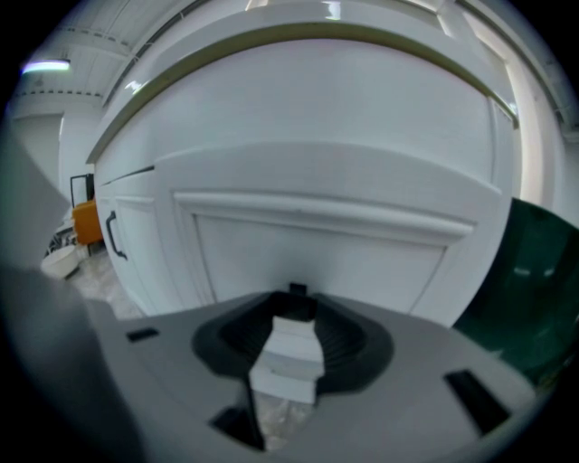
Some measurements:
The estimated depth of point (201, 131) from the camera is four inches.
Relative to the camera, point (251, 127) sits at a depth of three inches.
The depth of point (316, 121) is three inches.
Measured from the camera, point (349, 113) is three inches away.
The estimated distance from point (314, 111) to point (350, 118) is one inch.
